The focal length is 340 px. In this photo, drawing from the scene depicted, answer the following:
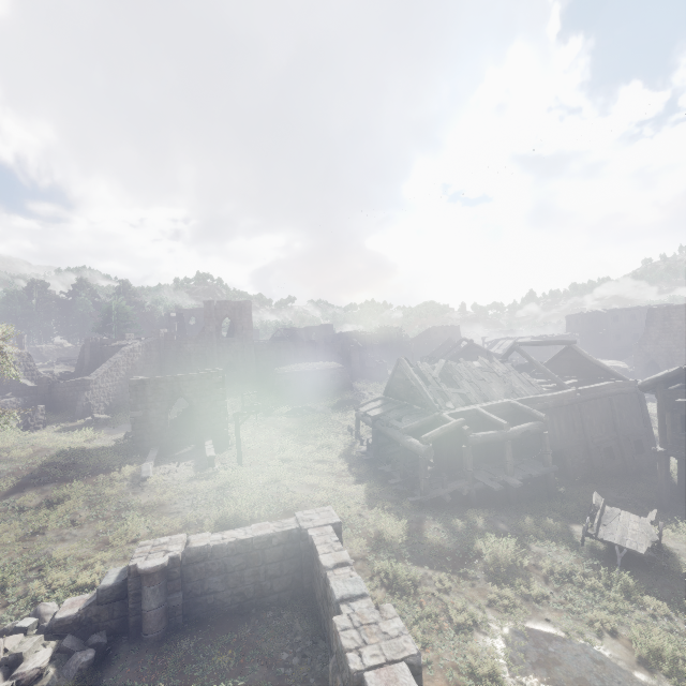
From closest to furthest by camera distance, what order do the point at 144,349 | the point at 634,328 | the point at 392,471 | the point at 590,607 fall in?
1. the point at 590,607
2. the point at 392,471
3. the point at 144,349
4. the point at 634,328

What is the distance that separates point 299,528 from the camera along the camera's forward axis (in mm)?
10781

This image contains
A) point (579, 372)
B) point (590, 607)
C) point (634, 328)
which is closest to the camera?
point (590, 607)

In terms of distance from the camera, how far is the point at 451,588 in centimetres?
1106

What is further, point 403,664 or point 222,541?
point 222,541

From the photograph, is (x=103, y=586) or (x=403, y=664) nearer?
(x=403, y=664)

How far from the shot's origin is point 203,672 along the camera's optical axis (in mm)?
8242

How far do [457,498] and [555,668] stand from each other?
843 centimetres

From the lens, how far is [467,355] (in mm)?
36500

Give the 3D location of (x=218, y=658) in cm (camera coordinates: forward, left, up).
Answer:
(857, 312, -789)

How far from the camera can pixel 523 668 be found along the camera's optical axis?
8.54m

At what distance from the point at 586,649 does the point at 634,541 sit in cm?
535

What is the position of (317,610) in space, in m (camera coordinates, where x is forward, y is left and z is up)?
(9.65, 0.71, -7.52)

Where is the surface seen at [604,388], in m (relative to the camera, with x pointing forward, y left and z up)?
(21.61, -16.44, -2.87)

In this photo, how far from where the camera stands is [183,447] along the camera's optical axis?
24.5 m

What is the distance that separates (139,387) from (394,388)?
17.5 metres

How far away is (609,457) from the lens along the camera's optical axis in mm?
23781

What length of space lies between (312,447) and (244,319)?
25.3 meters

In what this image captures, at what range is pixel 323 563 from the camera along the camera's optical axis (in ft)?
28.7

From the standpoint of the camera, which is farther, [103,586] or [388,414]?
[388,414]

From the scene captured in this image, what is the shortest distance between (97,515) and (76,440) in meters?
12.5

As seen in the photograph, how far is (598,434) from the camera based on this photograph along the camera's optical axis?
21.1m

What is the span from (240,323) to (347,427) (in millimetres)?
23401
